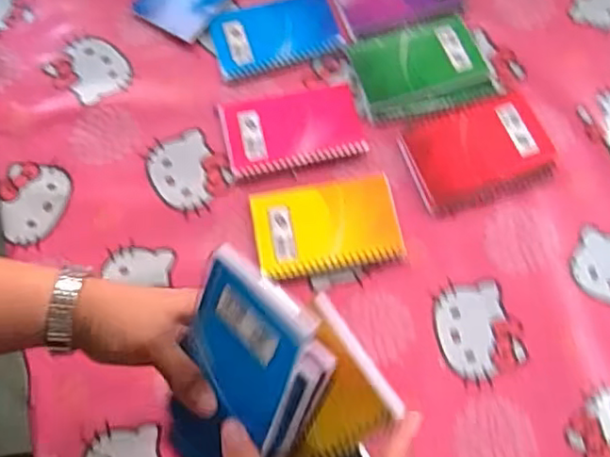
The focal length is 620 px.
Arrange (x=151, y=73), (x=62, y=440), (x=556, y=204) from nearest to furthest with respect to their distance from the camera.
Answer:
(x=62, y=440), (x=556, y=204), (x=151, y=73)

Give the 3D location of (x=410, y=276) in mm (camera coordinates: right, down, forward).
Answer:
(95, 42, 566)

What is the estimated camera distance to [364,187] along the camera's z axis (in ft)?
1.925

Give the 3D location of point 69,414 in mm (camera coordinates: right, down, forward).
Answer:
(-193, 151, 527)

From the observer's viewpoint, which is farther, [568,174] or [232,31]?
[232,31]

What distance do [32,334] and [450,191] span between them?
1.223 ft

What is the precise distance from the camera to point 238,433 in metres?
0.381

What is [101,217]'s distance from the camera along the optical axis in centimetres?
59.5

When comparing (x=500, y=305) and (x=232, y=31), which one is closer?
(x=500, y=305)

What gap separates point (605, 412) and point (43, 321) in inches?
17.41

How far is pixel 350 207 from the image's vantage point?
0.581 meters

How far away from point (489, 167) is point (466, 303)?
0.432 feet

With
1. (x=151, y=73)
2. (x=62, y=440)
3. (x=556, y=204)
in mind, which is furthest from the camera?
(x=151, y=73)

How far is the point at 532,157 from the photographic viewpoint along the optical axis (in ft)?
1.926

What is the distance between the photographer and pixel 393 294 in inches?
22.21

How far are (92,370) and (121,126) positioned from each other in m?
0.239

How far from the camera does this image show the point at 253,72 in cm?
65.0

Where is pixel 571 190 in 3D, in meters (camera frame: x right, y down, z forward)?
(0.252, -0.036, 0.583)

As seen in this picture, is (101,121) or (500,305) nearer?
(500,305)

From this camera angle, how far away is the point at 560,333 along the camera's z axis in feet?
1.799

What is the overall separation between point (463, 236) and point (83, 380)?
35.2 cm

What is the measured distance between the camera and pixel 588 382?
533mm

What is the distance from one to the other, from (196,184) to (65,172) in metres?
0.130
